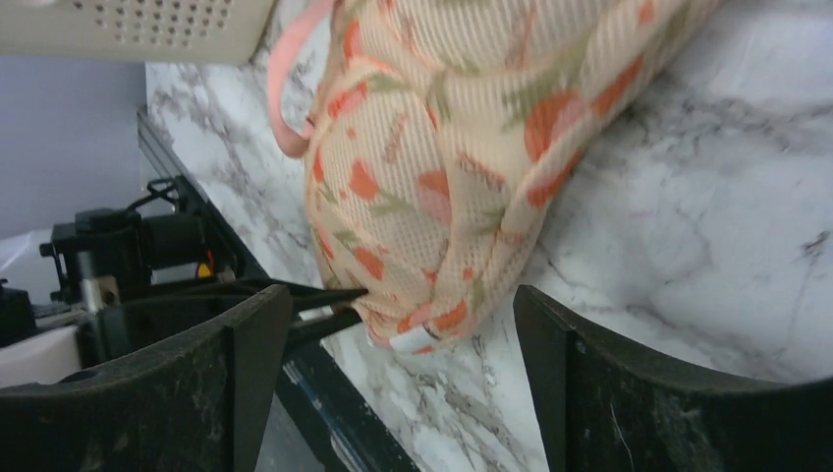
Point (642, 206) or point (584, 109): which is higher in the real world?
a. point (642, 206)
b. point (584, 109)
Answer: b
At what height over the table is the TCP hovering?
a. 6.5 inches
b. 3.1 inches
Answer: b
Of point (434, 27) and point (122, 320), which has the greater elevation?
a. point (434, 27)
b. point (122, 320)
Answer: b
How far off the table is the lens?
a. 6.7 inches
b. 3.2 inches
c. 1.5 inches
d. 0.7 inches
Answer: a
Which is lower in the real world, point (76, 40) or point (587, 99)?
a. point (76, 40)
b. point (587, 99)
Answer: b
